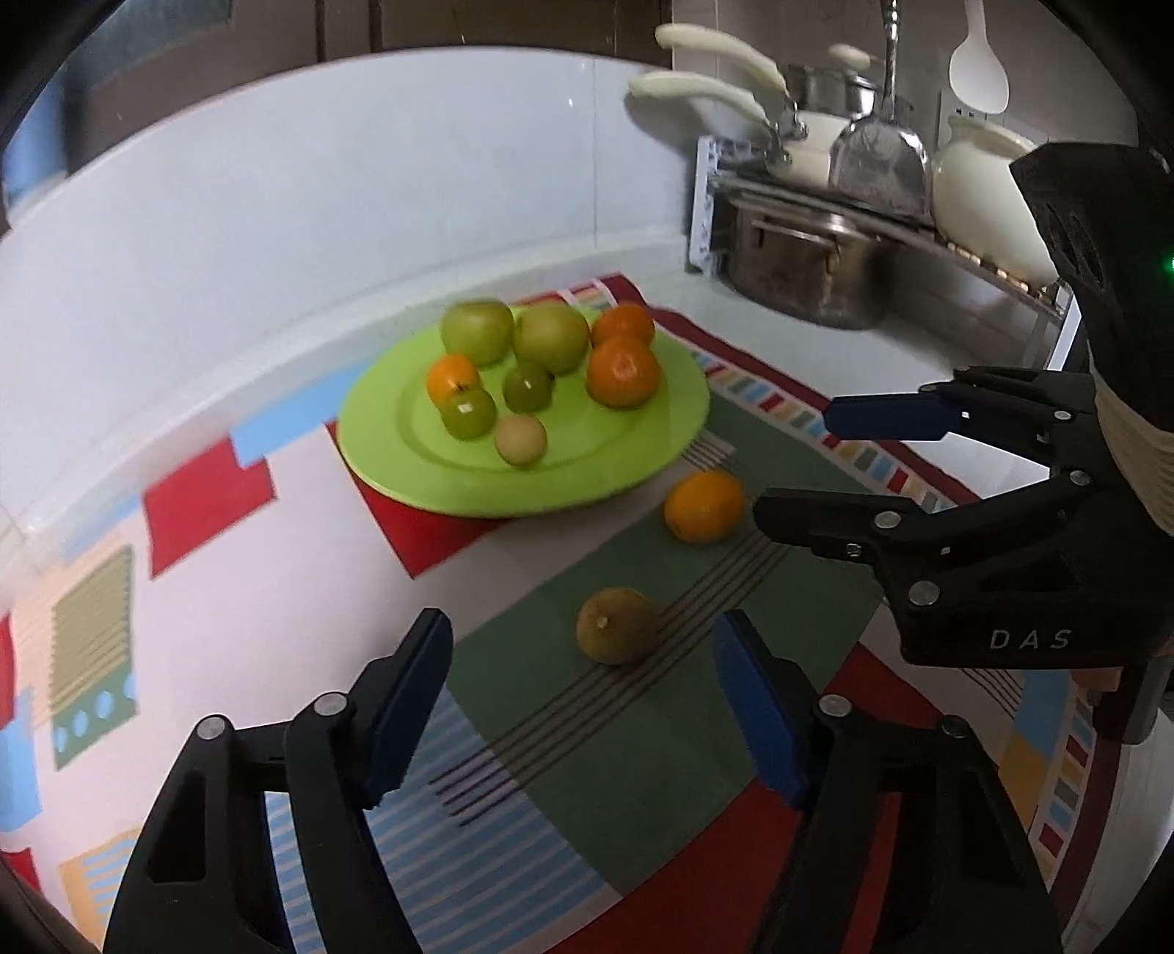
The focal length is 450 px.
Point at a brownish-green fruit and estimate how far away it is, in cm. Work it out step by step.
Position in the image: (617, 626)
Edge pixels: (575, 627), (661, 627)
Size in pixels = 661 − 575 = 86 px
Physical size ≈ 2.9 cm
Depth = focal length × physical size ÷ size in pixels = 450 × 2.9 ÷ 86 = 15.2 cm
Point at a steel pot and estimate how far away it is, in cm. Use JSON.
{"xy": [800, 268], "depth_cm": 34.8}
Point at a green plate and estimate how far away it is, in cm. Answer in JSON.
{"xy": [610, 470], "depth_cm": 20.8}
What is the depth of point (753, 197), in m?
0.338
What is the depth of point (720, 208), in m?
0.402
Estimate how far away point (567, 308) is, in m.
0.269
